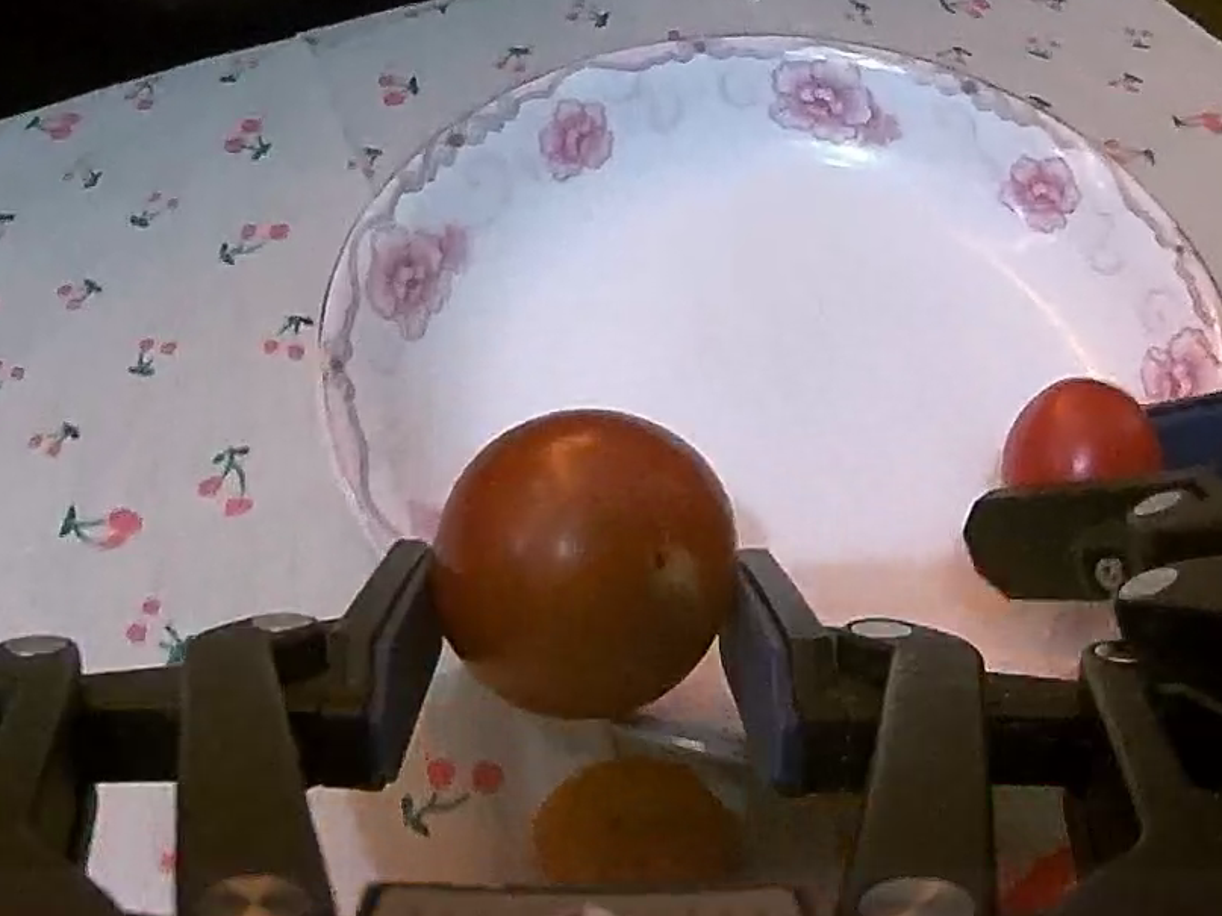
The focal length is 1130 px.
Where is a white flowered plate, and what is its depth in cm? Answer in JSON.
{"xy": [726, 105], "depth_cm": 27.4}
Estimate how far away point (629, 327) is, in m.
0.243
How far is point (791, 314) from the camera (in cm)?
24.6
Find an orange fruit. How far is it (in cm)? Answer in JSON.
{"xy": [635, 822], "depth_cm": 15.5}
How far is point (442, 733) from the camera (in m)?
0.188
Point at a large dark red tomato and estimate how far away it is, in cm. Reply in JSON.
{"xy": [582, 559], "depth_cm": 12.6}
